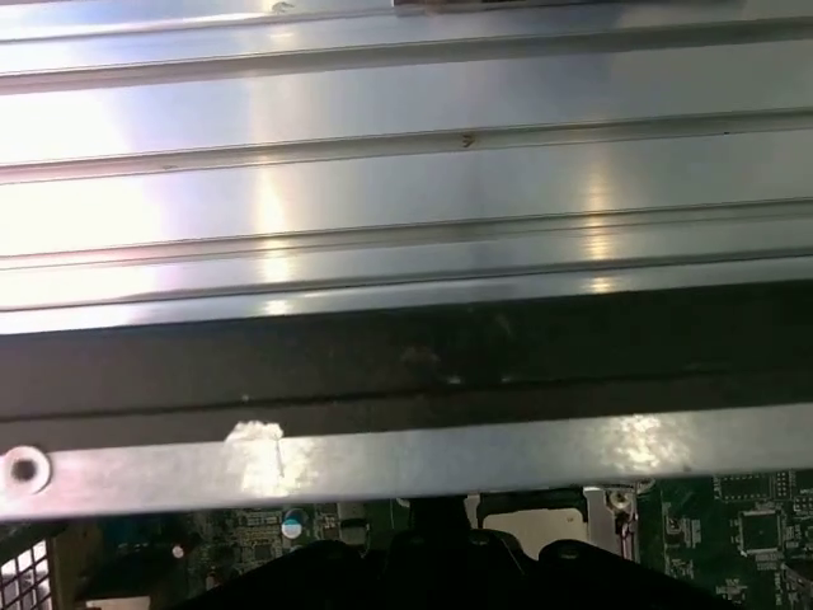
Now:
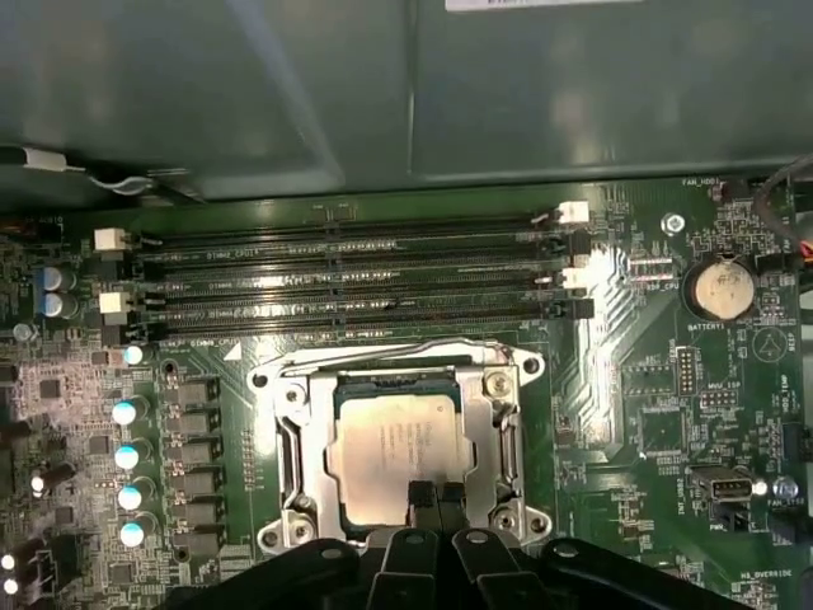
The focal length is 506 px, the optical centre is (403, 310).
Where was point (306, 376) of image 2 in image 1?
hidden
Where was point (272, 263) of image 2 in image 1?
hidden
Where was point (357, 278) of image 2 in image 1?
hidden
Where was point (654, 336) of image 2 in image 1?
hidden
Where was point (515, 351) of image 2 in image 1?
hidden
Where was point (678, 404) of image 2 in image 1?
[774, 508]
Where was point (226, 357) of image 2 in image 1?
hidden
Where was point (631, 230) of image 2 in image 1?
hidden
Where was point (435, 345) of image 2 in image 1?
hidden
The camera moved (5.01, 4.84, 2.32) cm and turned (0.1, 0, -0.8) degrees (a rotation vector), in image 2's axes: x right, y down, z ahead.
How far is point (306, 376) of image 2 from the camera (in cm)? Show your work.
In image 1: hidden, so can't triangulate
Estimated depth ≈ 17.1 cm
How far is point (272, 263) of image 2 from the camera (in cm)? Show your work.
In image 1: hidden, so can't triangulate
Estimated depth ≈ 17.4 cm
